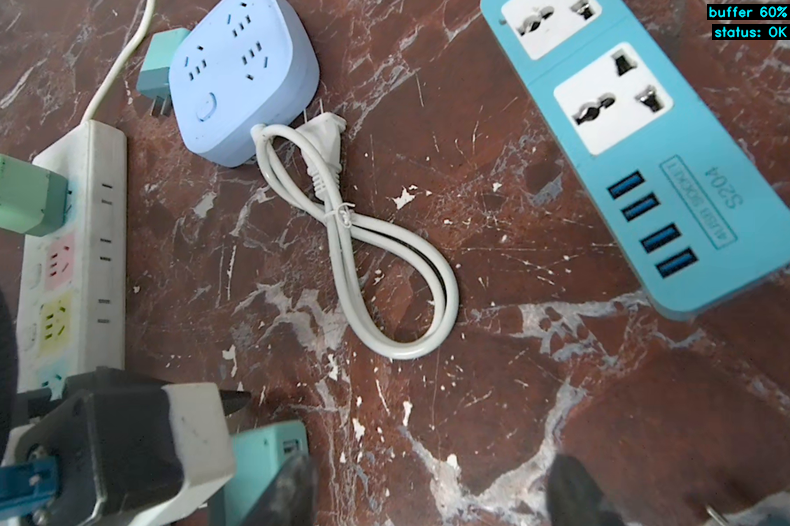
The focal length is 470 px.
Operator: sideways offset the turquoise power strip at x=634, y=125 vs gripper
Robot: 8.2 cm right.
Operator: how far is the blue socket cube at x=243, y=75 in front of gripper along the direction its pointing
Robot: 23.6 cm.
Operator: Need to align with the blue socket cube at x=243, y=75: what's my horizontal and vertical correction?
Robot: 10.8 cm left; 2.3 cm up.
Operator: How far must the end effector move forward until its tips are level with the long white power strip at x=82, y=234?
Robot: 23.0 cm.
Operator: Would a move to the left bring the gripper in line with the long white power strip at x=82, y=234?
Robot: Yes.
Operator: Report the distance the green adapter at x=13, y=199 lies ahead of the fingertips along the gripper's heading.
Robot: 22.8 cm.
